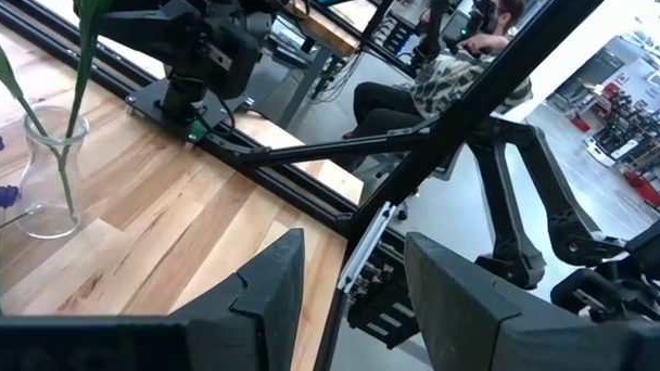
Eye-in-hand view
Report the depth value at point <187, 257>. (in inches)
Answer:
17.3
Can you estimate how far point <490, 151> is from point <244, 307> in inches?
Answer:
24.9
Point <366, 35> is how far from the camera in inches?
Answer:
60.6
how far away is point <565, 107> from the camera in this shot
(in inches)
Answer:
211.1
